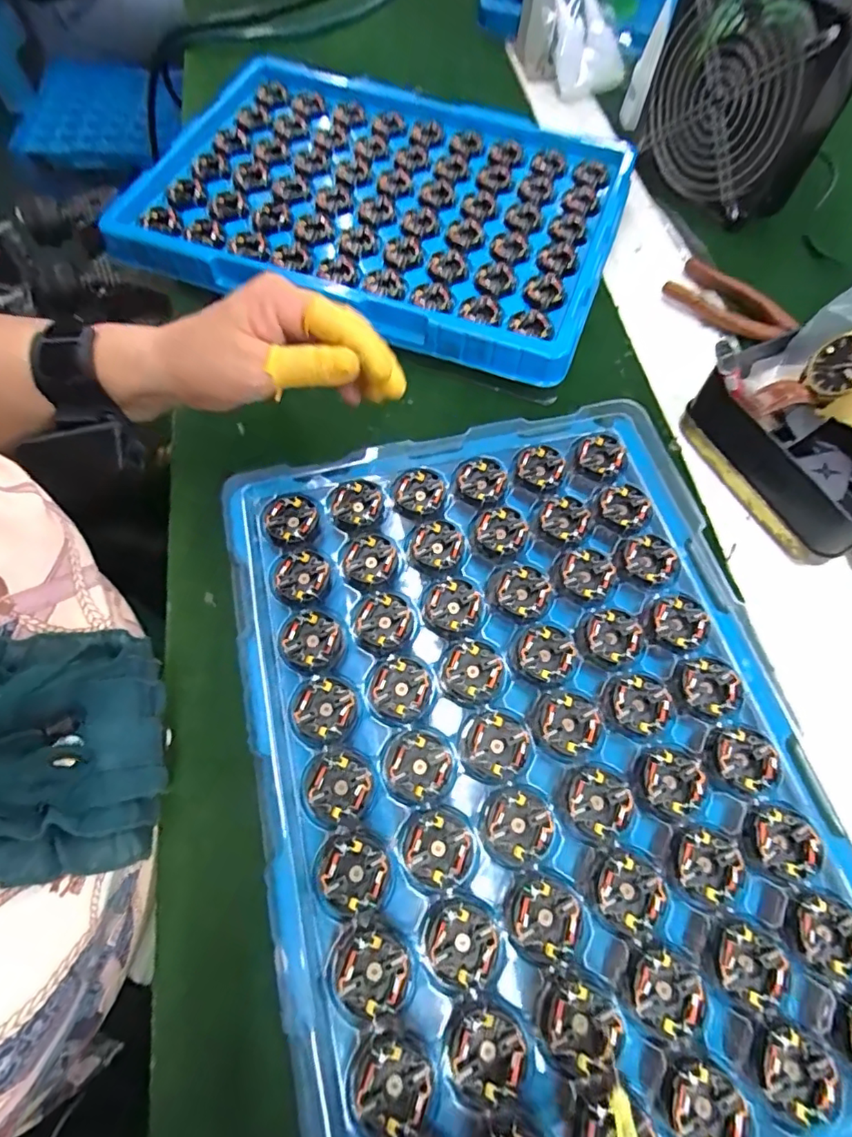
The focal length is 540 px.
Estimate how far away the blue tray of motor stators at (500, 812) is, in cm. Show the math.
Edges: (596, 404), (592, 1136)
Actual size ≈ 38.9 cm
Size in the image = √((596 − 592)² + (1136 − 404)²) = 732 px
Distance = focal length × actual size / size in the image = 540 × 38.9 / 732 = 28.7 cm
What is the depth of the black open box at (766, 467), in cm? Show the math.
Edges: (685, 409), (851, 551)
Actual size ≈ 14.4 cm
Size in the image = √((851 − 685)² + (551 − 409)²) = 218 px
Distance = focal length × actual size / size in the image = 540 × 14.4 / 218 = 35.7 cm
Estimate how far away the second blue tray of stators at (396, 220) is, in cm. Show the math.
Edges: (124, 191), (585, 327)
Actual size ≈ 39.7 cm
Size in the image = √((585 − 124)² + (327 − 191)²) = 481 px
Distance = focal length × actual size / size in the image = 540 × 39.7 / 481 = 44.6 cm
